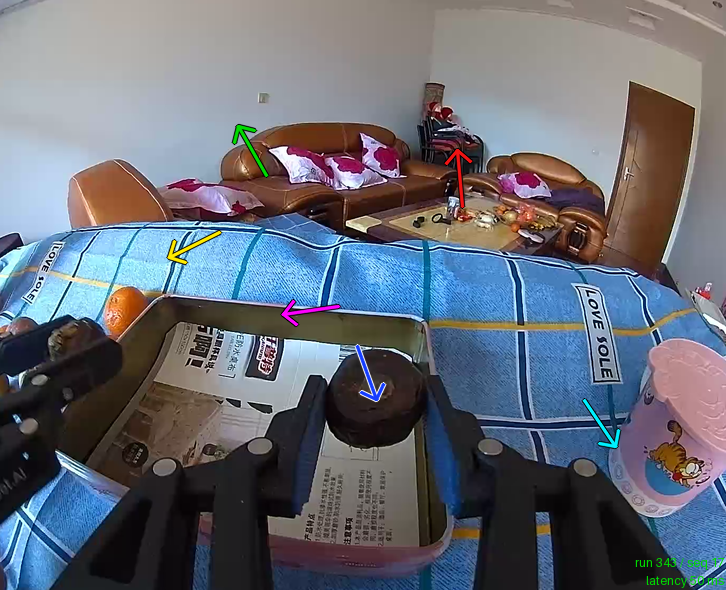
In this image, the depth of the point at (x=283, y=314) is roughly 22.3 cm.
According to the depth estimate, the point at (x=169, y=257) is 28.1 cm from the camera.
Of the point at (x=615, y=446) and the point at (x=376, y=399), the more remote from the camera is the point at (x=615, y=446).
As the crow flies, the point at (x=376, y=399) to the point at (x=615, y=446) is 18.8 cm.
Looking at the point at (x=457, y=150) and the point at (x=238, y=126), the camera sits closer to the point at (x=238, y=126).
